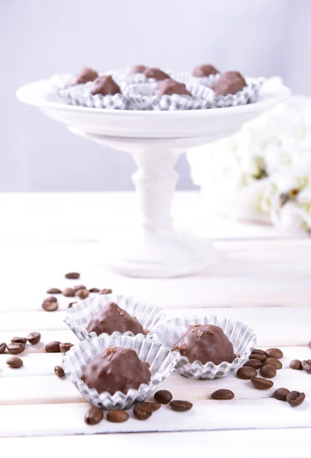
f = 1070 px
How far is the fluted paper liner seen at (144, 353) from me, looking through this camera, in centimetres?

51.4 cm.

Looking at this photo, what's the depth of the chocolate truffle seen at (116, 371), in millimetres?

484 mm.

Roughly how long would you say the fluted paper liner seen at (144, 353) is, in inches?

2.1 in.

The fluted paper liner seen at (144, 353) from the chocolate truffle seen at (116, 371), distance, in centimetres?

3.3 cm.

